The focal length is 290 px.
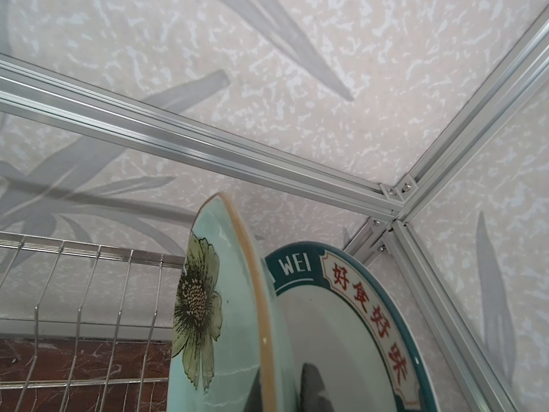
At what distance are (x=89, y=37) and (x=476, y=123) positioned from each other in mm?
380

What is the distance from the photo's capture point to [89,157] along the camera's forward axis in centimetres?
32.4

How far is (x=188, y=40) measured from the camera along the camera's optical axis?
0.262 m

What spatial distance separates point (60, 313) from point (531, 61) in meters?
0.691

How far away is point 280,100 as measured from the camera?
30.8 cm

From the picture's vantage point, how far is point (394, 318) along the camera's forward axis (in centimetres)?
12.4

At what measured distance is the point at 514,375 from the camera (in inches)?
10.47

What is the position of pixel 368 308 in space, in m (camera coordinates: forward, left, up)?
(0.134, -0.043, -0.044)

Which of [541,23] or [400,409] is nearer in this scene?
[400,409]

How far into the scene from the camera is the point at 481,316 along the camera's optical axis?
30.2cm

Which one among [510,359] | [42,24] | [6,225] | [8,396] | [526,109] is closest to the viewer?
[42,24]

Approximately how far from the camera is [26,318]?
1.540 ft

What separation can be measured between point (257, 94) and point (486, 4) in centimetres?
22.7

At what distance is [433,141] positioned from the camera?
359 millimetres

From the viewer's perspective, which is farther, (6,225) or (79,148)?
(6,225)

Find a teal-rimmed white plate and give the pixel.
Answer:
(352, 329)

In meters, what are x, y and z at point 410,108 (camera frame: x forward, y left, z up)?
(0.329, -0.153, 0.102)

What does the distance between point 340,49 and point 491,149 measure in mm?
202
